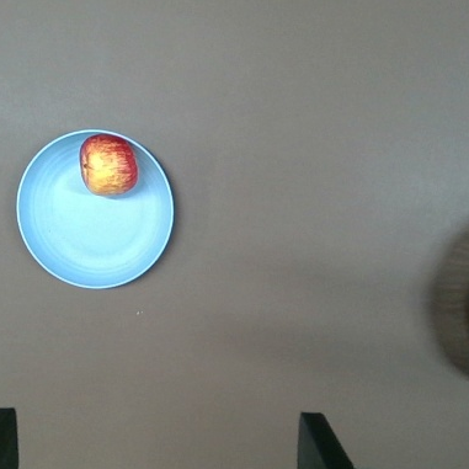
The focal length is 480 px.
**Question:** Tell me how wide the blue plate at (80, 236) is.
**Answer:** 20.1 centimeters wide.

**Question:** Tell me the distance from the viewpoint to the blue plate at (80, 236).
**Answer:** Roughly 62.5 centimeters from the viewpoint.

